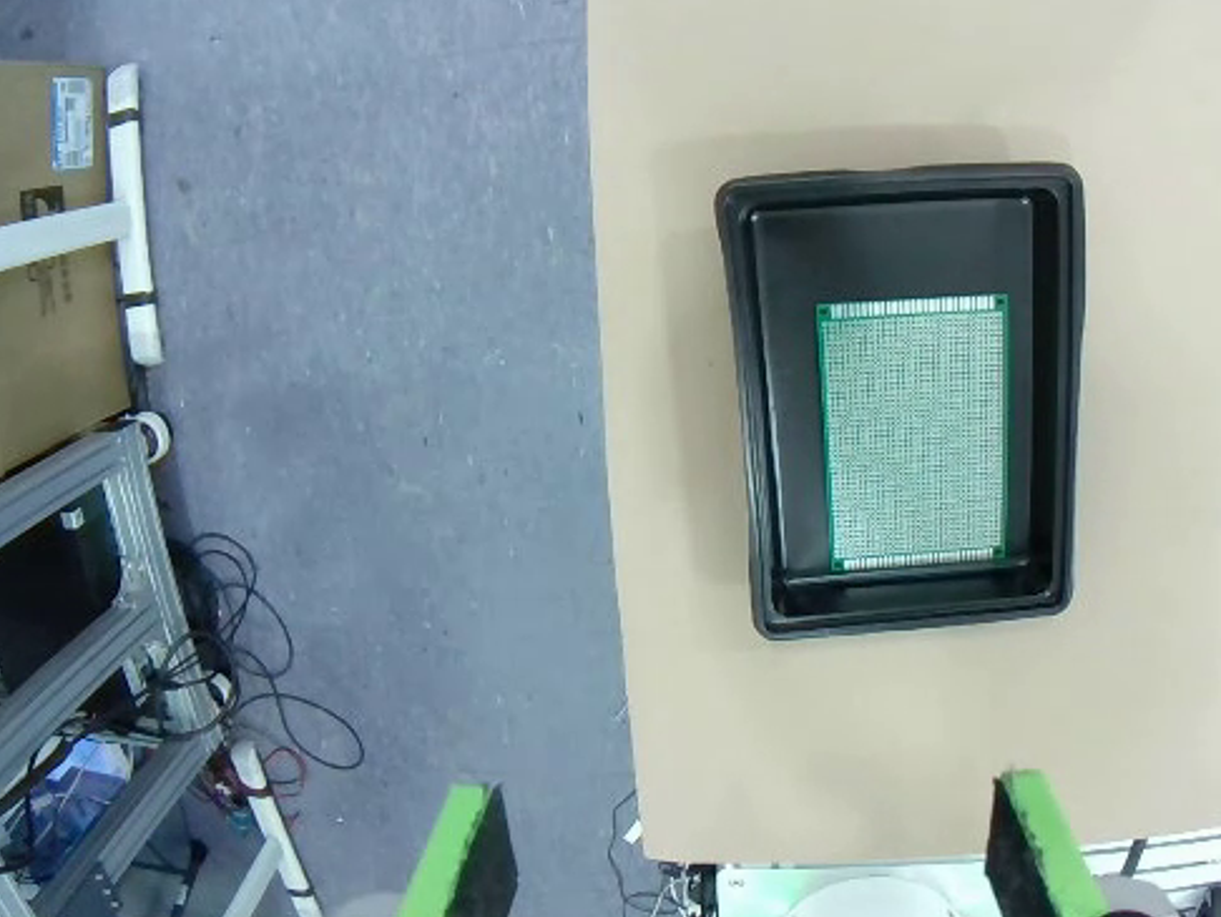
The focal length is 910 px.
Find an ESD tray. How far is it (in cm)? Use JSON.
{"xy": [900, 187], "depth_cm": 31.8}
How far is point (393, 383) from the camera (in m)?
1.263
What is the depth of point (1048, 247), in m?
0.332
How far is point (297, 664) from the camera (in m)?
1.476
